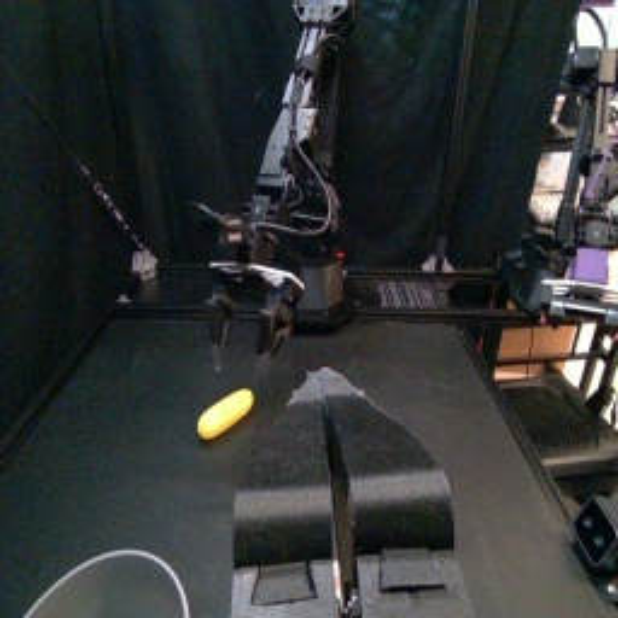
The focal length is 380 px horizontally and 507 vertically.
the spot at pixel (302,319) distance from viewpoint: 33 inches.
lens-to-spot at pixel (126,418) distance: 25 inches.
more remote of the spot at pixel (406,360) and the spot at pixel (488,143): The spot at pixel (488,143).
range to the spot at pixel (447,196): 41 inches.
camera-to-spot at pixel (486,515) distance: 19 inches.
